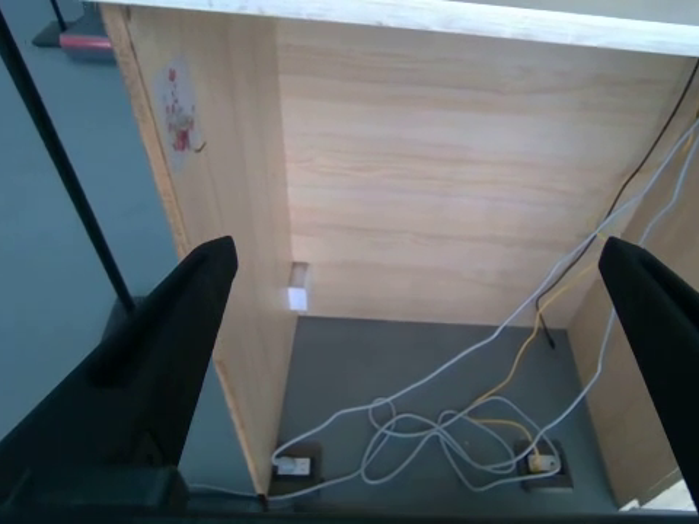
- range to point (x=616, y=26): 277 millimetres
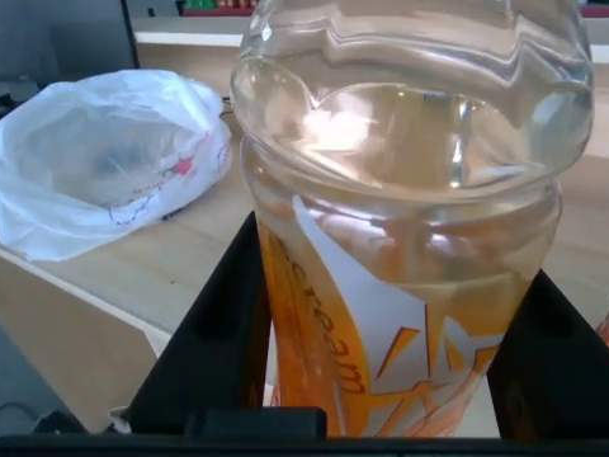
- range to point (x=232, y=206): 580 millimetres
